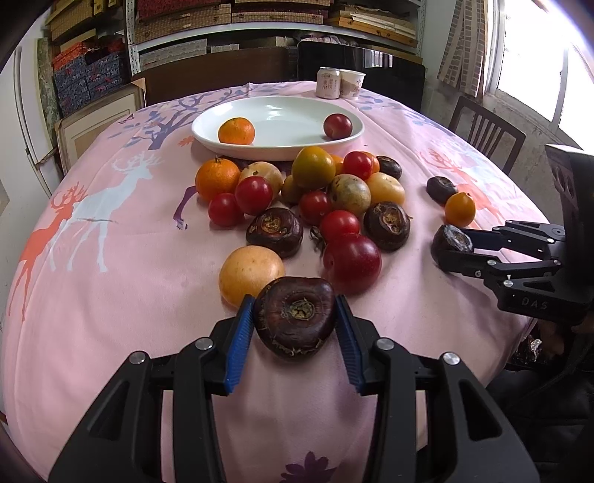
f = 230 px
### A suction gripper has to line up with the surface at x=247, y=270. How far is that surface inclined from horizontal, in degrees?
8 degrees

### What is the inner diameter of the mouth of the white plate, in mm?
248 millimetres

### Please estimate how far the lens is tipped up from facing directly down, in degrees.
42 degrees

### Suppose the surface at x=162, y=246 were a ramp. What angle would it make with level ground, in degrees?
0 degrees

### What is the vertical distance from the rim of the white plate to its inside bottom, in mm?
30 millimetres

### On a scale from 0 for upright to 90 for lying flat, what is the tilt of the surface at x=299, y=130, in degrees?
86 degrees

